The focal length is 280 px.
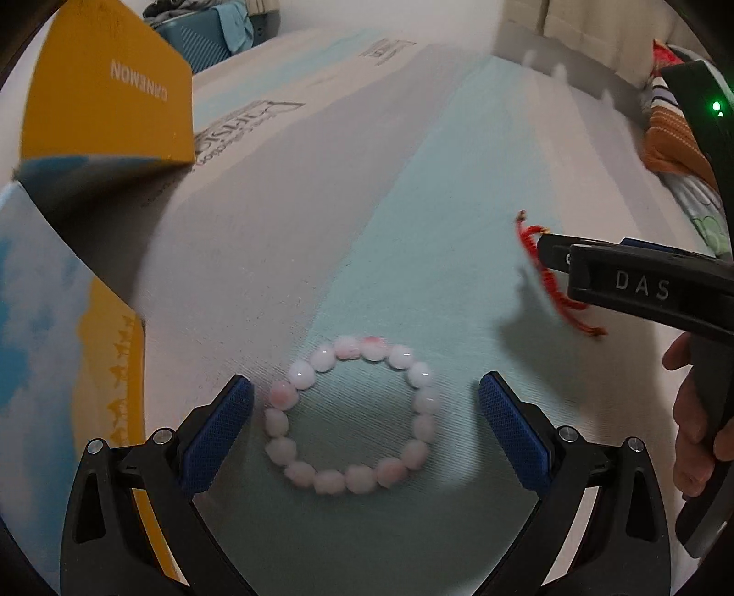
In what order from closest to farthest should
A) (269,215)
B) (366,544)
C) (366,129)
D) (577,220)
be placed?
1. (366,544)
2. (269,215)
3. (577,220)
4. (366,129)

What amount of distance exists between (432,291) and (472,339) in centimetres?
3.4

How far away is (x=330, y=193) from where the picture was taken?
19.2 centimetres

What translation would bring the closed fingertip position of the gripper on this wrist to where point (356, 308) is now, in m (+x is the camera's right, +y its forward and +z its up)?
(-0.004, 0.010, 0.031)

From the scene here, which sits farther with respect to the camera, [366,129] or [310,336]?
[366,129]

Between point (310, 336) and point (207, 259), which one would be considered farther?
point (207, 259)

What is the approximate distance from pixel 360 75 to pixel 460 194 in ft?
1.34

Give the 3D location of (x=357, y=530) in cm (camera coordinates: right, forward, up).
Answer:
(-0.3, 8.6, -9.2)

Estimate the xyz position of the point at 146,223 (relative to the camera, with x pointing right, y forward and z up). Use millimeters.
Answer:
(-181, 175, 65)

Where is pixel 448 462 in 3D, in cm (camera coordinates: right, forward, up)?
(3.6, 10.2, -6.8)

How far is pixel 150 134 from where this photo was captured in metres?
0.13

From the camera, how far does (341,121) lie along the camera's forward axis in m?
0.27

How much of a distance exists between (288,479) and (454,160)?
0.886 feet

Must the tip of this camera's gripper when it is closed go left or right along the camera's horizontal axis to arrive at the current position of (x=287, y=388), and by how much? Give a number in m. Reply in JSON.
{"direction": "left", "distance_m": 0.032}

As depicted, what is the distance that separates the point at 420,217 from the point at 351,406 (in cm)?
12.7

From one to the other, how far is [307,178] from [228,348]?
0.14m

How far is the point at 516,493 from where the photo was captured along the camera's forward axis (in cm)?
9.2

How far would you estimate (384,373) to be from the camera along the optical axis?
0.398ft

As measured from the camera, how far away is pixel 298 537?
8.3 cm

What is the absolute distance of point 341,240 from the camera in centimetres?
16.6

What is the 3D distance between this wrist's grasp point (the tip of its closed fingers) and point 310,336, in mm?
31

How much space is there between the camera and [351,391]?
0.385 ft

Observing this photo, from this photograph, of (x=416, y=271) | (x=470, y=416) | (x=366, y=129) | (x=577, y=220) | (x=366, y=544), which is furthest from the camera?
(x=366, y=129)

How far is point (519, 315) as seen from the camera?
0.14m

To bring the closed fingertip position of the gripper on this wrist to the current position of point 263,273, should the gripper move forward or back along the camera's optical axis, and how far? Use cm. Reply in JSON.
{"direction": "forward", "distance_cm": 2.1}

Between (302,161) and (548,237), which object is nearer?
(548,237)

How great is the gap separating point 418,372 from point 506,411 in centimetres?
4.2
